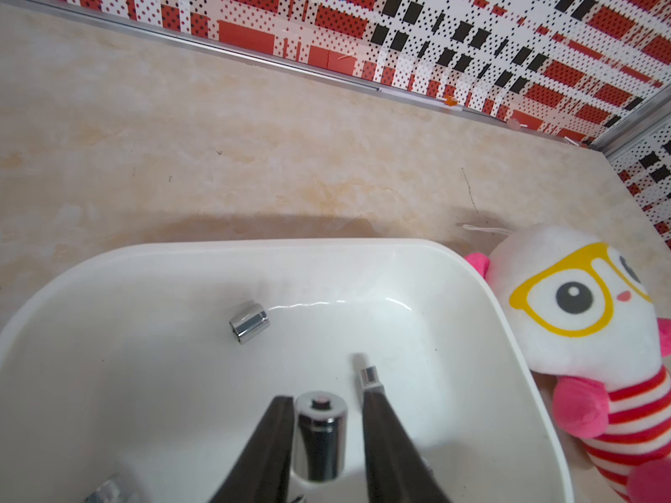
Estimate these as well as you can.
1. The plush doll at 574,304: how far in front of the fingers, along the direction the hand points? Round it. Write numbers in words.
Nine centimetres.
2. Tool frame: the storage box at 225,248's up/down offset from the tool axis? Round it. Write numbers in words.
Up: two centimetres.
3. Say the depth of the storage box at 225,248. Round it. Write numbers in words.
Fourteen centimetres.
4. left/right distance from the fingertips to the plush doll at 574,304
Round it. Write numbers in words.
Right: seventeen centimetres.
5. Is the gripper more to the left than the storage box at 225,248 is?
No.
